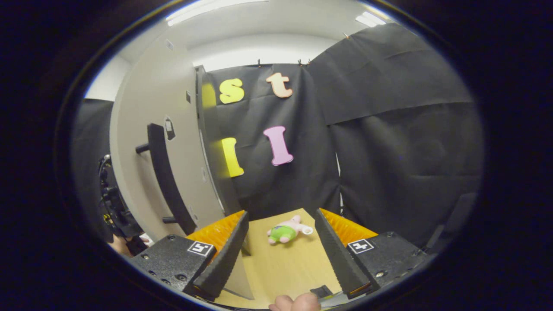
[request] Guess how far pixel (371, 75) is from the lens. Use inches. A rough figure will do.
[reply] Pixel (371, 75) sits about 23 in away.
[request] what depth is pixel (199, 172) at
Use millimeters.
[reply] Roughly 363 mm from the viewpoint.
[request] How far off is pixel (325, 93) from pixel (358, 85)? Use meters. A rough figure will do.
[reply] 0.35 m or so.
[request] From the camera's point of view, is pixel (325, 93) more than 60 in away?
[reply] no
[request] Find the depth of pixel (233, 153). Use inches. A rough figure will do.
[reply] Estimated at 40 in.
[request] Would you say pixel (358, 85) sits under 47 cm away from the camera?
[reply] no
